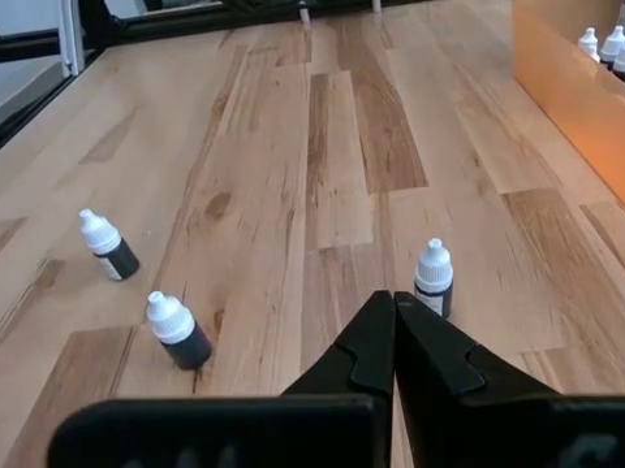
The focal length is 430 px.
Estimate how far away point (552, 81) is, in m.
0.330
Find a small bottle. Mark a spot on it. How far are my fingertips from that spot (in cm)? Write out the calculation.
Where the fingertips would meet: at (392, 308), depth ≈ 10.9 cm
Small bottle: at (107, 245), depth ≈ 24.9 cm
Forward = object depth − fingertip depth = 24.9 − 10.9 = 14.0 cm
Right of the fingertips ≈ -15.4 cm
Down from the fingertips ≈ -1.3 cm
Total distance = √(forward² + right² + down²) = √(14.0² + (-15.4)² + (-1.3)²) = 20.9 cm
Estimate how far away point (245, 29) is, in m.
0.632
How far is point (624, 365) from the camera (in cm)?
18.8
